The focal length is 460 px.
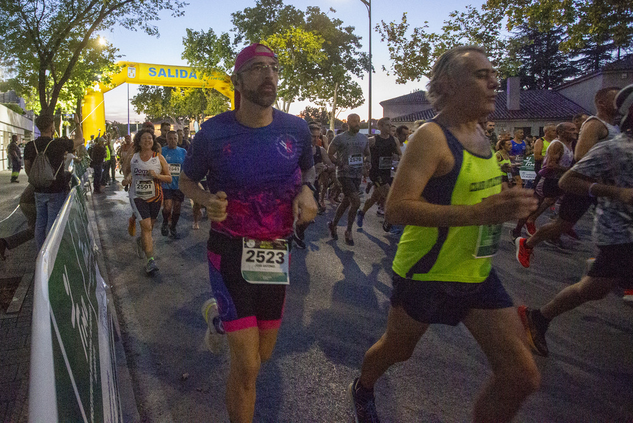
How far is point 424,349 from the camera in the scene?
3777 mm

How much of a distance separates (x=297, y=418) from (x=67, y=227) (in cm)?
177

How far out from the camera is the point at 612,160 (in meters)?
3.13

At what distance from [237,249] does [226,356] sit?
5.67 ft

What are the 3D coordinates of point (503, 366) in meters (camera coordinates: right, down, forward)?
(0.81, 0.67, 2.00)

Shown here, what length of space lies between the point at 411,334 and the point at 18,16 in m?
13.6

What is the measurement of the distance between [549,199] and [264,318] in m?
7.46

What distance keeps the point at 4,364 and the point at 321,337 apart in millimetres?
2454

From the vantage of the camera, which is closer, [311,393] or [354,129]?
[311,393]

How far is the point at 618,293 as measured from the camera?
204 inches

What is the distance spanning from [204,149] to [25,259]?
5.81 m

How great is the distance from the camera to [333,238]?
316 inches

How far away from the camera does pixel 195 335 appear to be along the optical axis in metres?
4.04

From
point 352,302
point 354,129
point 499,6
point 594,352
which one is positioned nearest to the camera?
point 594,352

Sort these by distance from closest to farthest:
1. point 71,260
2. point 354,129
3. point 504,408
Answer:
point 504,408, point 71,260, point 354,129

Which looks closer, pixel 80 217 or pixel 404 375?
pixel 404 375

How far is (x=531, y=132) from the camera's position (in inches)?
1636

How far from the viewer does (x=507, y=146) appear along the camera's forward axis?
24.9 feet

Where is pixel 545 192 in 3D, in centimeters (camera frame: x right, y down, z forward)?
(363, -30, 730)

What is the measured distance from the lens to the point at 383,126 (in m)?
8.41

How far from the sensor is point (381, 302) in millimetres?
4844

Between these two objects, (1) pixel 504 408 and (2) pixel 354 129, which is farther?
(2) pixel 354 129

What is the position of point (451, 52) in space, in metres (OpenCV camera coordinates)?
(0.66, -0.78, 2.25)
